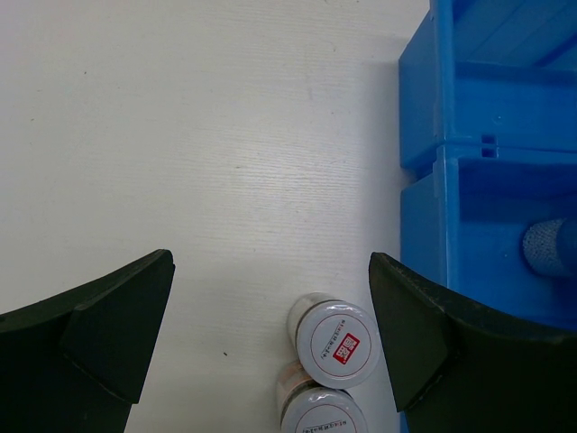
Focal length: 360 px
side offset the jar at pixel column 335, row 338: 0.044 m right
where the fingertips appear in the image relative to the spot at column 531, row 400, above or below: above
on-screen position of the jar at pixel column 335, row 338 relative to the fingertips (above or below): below
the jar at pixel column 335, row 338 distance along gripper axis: 0.014 m
